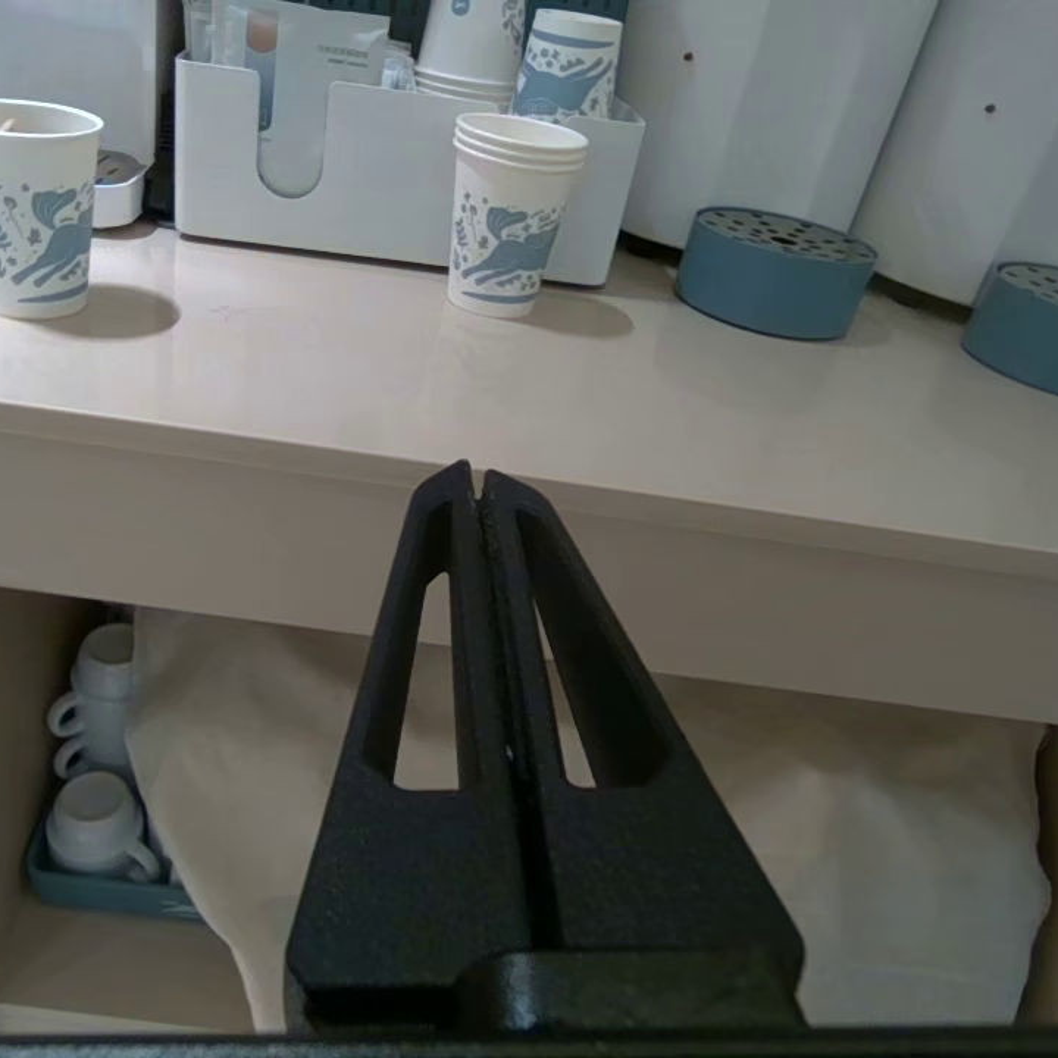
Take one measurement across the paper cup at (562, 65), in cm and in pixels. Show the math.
True span ~ 5.5 cm
Edges: (524, 59), (615, 74)
Span in the image = sqrt((615 - 524)**2 + (74 - 59)**2) = 92 px
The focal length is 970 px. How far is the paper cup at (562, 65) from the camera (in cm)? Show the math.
Distance from the camera = focal length * true span / span in the image = 970 * 5.5 / 92 = 58.0 cm
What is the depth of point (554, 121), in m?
0.566
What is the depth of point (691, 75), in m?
0.641
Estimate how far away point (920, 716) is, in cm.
73.9
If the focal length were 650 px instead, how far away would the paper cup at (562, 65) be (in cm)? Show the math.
Distance from the camera = focal length * true span / span in the image = 650 * 5.5 / 92 = 38.9 cm
